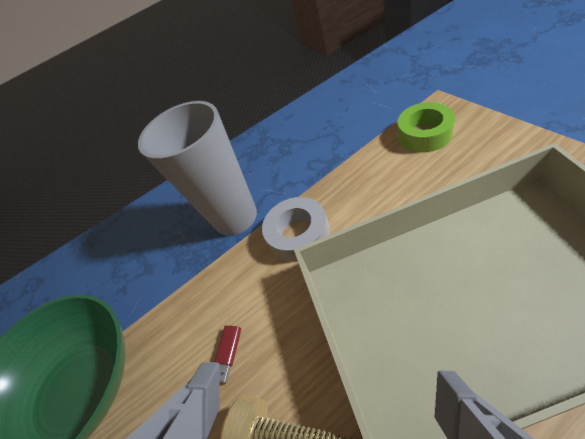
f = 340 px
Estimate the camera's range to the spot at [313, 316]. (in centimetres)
It's about 26.1 cm away.
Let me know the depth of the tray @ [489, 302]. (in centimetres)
Estimated at 22.9 cm.
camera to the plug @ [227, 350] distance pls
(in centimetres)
Around 25.4 cm.
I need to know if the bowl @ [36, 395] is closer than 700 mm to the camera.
yes
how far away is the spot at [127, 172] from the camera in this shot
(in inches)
Roughly 78.6 in.
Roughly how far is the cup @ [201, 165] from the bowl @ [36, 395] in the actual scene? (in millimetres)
roughly 232 mm
